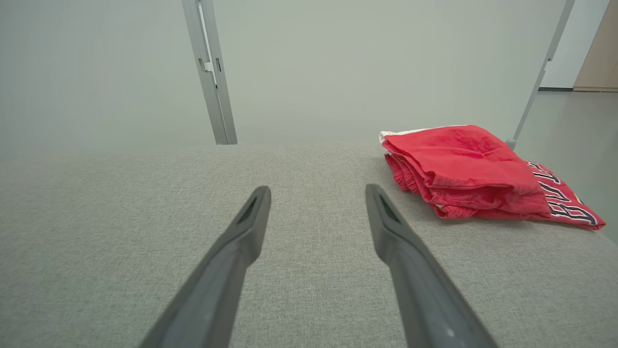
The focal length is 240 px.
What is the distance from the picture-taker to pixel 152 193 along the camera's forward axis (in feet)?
1.05

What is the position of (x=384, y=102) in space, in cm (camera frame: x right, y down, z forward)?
(24.0, -22.2, 74.2)

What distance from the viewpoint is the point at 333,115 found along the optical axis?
2.491 feet

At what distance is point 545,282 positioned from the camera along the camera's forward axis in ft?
0.67

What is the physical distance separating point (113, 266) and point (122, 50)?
2.291ft

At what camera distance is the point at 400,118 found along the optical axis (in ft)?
2.52

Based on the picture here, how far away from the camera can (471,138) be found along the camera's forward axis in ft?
1.05

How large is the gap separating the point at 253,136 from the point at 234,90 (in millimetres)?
155

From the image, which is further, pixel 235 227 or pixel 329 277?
pixel 329 277

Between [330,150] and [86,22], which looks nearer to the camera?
[330,150]

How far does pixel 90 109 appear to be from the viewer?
73.5cm

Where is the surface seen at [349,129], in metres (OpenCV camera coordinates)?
(0.140, -0.146, 0.784)

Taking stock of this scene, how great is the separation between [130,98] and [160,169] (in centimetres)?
50.9

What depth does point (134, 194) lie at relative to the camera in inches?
12.62

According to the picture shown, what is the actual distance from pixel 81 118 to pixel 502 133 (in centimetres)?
141.9

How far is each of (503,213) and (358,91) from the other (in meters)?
0.55

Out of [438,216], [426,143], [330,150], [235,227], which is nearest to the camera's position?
[235,227]

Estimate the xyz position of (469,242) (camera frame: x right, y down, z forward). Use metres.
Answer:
(0.170, 0.073, 0.244)

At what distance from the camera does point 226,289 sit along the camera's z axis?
0.06 meters

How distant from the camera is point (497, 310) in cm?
18.6

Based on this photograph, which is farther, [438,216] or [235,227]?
[438,216]

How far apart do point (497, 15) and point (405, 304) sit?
88.2 centimetres

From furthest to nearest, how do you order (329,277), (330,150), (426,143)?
(330,150)
(426,143)
(329,277)
